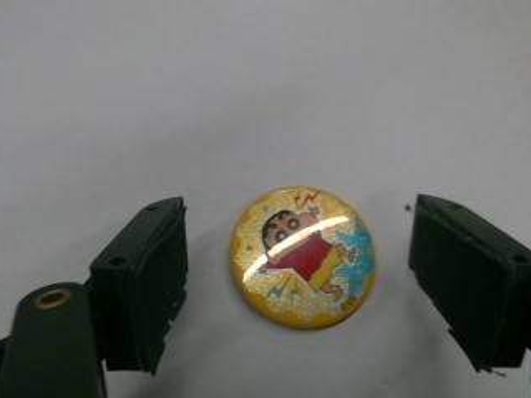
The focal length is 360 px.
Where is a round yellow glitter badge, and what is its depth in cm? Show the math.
Pixel: (302, 252)
Edge pixels: (231, 257), (374, 257)
Apparent size = 374 - 231 = 143 px
Real size ≈ 4.2 cm
Distance = focal length · real size / apparent size = 360 · 4.2 / 143 = 10.6 cm
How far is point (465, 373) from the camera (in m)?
0.10
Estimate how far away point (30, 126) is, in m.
0.14
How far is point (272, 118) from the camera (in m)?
0.14
